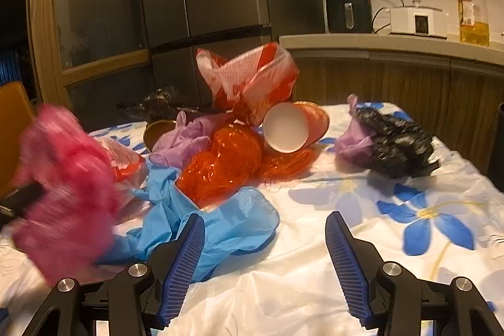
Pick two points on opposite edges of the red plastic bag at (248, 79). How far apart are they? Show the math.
Real size ≈ 7.7 cm
Edges: (246, 52), (253, 125)
Size in pixels = √((253 - 246)² + (125 - 52)²) = 73 px
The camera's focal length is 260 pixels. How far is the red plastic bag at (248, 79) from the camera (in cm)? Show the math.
Depth = focal length × real size / size in pixels = 260 × 7.7 / 73 = 27.4 cm
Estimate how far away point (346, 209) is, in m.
0.224
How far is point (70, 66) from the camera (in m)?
0.916
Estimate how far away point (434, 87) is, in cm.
71.9
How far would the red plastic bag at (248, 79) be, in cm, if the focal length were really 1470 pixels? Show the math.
Depth = focal length × real size / size in pixels = 1470 × 7.7 / 73 = 155.1 cm
